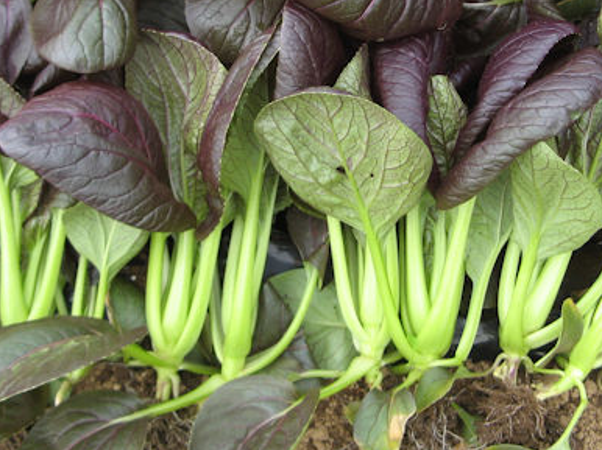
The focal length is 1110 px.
Prompt: What's the depth of the green leaf near (x=22, y=358) in this frame, in inches?
Response: 23.8

Prompt: The green stem near (x=244, y=287) and the spot at pixel (x=585, y=87): which one is nearer to the camera?
Response: spot at pixel (x=585, y=87)

Prompt: What's the distance to the purple leaf near (x=226, y=114) from the camera position, in inches?
Response: 23.2

Prompt: How distant is the green leaf near (x=22, y=358) from the purple leaf near (x=226, y=114), in inches?
Response: 6.8

